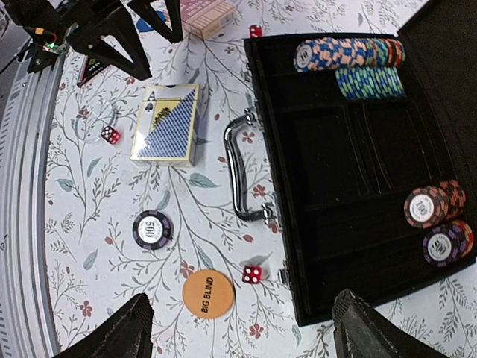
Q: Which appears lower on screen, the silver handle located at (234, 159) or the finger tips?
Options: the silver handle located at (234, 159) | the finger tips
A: the finger tips
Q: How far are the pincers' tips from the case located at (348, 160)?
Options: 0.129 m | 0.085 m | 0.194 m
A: 0.194 m
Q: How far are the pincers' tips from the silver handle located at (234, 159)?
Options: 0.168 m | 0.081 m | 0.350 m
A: 0.168 m
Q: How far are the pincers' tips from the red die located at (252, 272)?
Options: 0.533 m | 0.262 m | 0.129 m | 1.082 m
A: 0.129 m
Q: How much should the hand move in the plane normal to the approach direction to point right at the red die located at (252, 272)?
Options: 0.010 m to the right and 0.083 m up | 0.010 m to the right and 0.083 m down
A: 0.010 m to the right and 0.083 m down
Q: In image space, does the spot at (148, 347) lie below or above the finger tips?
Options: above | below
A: below
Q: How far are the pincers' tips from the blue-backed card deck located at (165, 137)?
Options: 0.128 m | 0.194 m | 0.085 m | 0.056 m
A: 0.194 m
